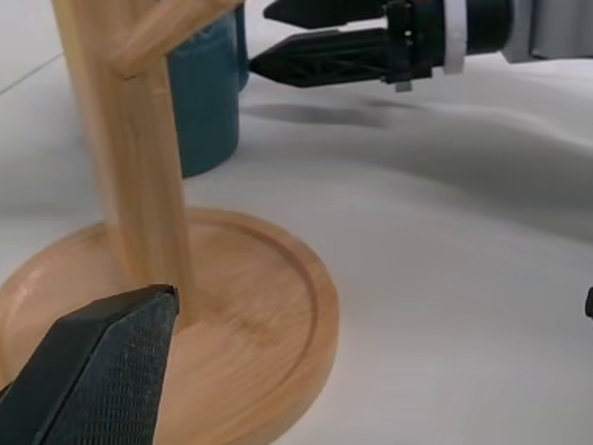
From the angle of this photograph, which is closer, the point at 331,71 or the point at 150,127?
the point at 150,127

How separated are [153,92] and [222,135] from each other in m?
0.15

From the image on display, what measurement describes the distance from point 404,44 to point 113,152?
0.639 ft

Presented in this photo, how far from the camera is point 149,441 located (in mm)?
88

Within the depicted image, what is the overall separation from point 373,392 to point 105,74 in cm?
14.5

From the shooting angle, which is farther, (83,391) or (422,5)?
(422,5)

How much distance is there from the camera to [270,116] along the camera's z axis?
0.39 m

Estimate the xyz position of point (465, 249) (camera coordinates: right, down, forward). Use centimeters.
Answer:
(8.4, 1.3, 29.9)

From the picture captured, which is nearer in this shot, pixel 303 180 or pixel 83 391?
pixel 83 391

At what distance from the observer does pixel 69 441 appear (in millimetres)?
65

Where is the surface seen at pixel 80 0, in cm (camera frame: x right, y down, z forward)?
(-6.0, -6.1, 17.7)

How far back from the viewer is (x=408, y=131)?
38.3 cm

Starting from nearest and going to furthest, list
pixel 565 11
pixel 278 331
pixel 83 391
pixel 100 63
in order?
pixel 83 391
pixel 100 63
pixel 278 331
pixel 565 11

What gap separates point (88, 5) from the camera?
0.582ft

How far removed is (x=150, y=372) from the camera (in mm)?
91

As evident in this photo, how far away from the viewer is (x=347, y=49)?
34.3cm

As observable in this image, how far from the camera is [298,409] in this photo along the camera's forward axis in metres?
0.22

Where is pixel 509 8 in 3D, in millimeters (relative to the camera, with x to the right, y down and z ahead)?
(115, -115, 332)

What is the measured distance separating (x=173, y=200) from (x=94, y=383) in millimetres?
141

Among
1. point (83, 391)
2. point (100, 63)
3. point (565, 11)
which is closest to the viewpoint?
point (83, 391)

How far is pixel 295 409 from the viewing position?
21.6cm

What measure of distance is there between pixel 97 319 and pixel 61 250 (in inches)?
7.85

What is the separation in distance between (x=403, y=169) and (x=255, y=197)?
3.46 inches
